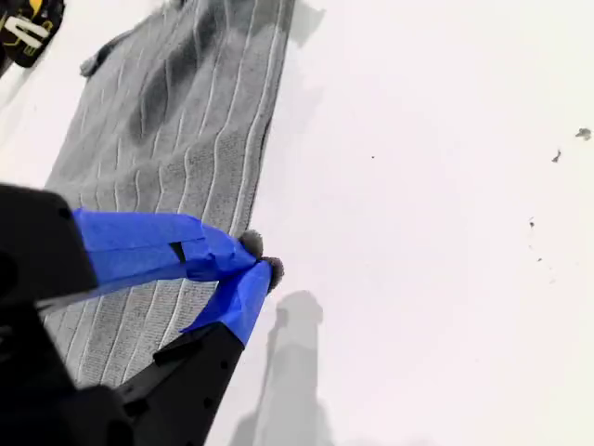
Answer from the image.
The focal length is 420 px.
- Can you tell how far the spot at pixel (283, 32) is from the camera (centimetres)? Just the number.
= 21.2
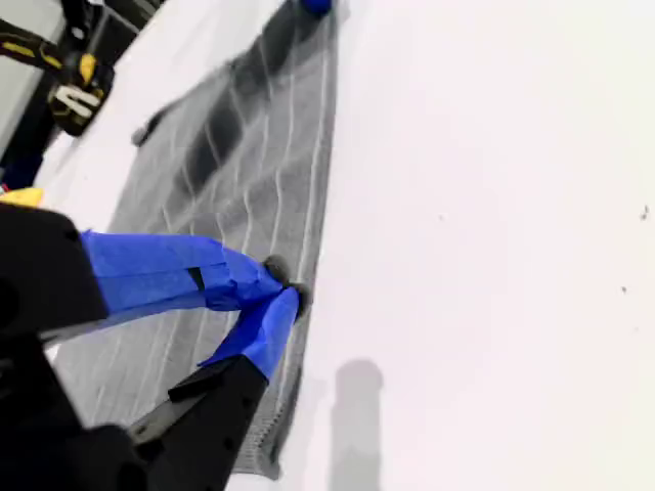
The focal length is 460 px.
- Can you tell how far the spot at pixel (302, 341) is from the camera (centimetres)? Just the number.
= 18.6
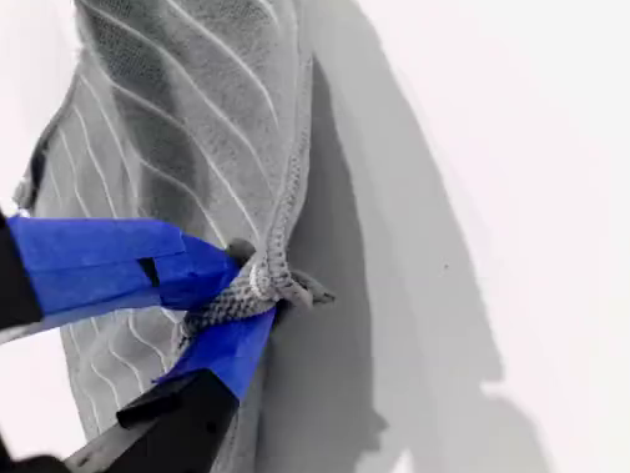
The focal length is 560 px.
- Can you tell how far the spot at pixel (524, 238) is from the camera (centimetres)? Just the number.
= 18.1
